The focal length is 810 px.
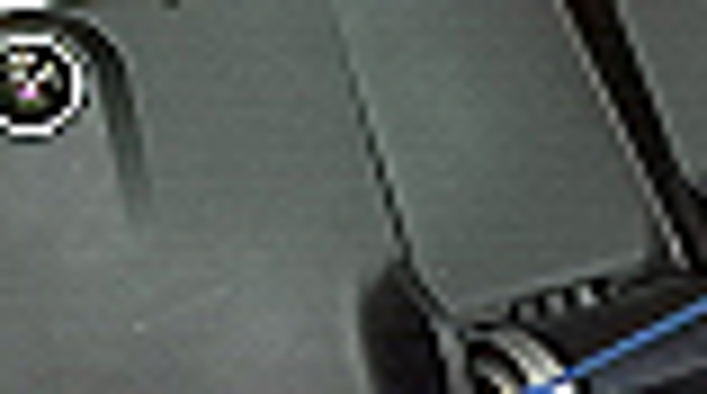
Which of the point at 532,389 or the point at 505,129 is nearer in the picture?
the point at 532,389

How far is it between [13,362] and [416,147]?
25.2 centimetres

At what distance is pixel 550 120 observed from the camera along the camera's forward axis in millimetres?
532

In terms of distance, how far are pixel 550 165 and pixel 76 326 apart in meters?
0.298

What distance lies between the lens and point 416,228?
48.6cm

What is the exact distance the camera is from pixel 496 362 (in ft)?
1.245

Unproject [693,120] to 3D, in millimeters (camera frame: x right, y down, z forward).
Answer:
(224, -50, 524)

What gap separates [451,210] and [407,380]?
4.45 inches

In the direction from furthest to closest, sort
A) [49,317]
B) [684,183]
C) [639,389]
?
1. [684,183]
2. [49,317]
3. [639,389]

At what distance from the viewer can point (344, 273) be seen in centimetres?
44.4

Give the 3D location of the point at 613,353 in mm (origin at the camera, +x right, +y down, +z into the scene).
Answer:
(114, 68, 356)

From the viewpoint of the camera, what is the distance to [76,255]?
425 millimetres

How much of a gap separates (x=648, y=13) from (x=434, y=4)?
0.146 m

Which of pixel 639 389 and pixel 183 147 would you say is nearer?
pixel 639 389

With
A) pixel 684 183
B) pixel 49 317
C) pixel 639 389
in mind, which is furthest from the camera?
pixel 684 183

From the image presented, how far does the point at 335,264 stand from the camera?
0.444 m

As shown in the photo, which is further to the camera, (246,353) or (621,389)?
(246,353)

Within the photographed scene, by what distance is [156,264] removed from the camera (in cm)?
43.1

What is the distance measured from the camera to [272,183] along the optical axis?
1.481 feet

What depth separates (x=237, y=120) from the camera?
0.457 m

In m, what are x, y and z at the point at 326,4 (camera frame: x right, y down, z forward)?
(-0.016, -0.116, 0.485)

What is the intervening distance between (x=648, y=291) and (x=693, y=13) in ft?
0.787

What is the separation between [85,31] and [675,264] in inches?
15.18
